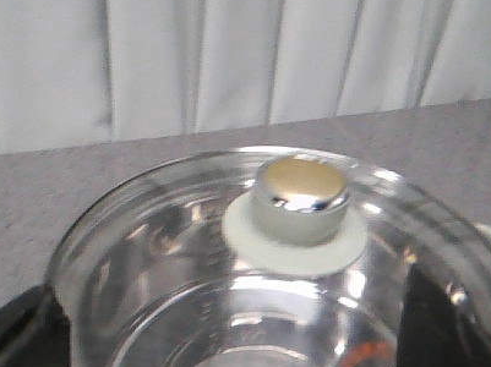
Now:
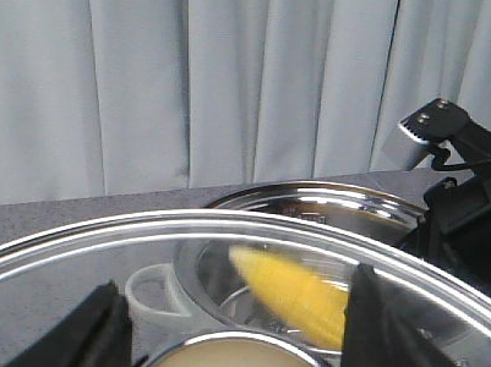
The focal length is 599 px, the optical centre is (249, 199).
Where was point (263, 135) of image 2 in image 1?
[206, 73]
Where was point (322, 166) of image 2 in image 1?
[281, 108]
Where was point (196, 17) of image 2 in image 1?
out of view
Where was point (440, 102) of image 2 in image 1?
moved
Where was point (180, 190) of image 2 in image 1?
[101, 144]
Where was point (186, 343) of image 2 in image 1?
moved
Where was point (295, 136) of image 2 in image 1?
[247, 73]
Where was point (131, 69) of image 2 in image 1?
out of view
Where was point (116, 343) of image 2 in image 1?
on the gripper
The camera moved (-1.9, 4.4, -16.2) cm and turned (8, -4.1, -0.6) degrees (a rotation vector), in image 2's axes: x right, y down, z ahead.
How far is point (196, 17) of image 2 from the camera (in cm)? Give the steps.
In image 1: out of view, so can't triangulate
Depth by eye ≈ 72.4 cm
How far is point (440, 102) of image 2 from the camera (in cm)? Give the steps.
In image 1: it moved, so can't triangulate
Depth by eye ≈ 37.7 cm
